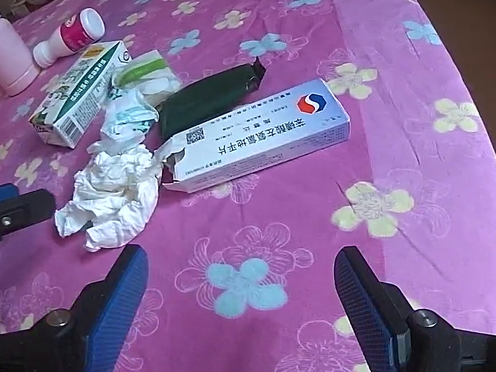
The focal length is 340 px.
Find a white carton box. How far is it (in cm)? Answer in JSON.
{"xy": [301, 120], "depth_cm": 20.4}
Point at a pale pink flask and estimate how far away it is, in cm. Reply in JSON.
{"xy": [1, 50], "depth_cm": 37.9}
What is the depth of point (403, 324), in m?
0.07
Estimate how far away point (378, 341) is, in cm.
7.4
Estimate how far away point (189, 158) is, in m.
0.21
